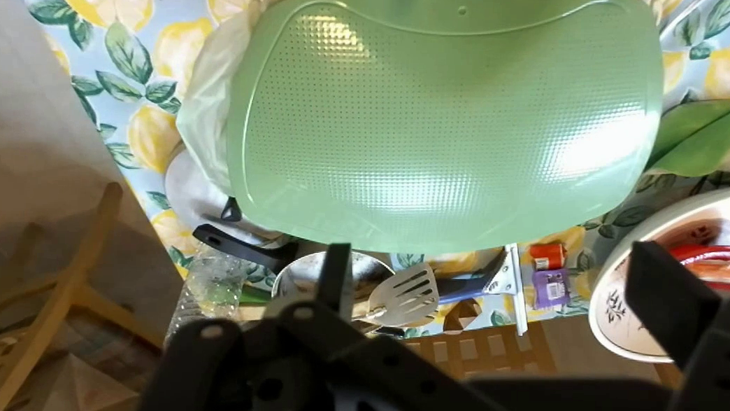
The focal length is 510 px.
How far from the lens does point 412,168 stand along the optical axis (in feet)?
0.884

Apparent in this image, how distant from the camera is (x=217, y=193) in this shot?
1.949 feet

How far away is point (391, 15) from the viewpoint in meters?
0.236

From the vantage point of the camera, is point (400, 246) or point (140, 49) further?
point (140, 49)

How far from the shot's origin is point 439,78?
0.811ft

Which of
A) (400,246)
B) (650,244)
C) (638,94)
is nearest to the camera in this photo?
(650,244)

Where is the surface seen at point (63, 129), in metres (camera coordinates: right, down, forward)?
(-0.830, -0.211, 1.470)

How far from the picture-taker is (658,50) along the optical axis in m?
0.261

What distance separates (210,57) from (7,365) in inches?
46.55

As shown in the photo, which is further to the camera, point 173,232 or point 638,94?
point 173,232

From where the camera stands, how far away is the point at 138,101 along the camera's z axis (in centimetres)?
54.3

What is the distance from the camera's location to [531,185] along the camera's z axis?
28.3cm

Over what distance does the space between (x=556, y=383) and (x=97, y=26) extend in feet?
1.737

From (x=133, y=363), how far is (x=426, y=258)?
3.334ft

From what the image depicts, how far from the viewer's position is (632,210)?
0.647m

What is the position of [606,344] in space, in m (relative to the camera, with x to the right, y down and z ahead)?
(0.341, 0.196, 0.708)

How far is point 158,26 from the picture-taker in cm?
49.3

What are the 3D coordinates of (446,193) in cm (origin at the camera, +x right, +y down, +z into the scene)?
(4.5, -0.7, 28.0)

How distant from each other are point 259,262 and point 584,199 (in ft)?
1.385

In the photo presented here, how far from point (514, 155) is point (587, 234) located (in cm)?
46.5

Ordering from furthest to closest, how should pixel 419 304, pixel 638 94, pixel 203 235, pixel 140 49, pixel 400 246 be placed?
pixel 419 304 > pixel 203 235 > pixel 140 49 > pixel 400 246 > pixel 638 94

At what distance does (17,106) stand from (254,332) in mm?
1610

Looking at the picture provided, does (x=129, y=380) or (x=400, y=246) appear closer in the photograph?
(x=400, y=246)
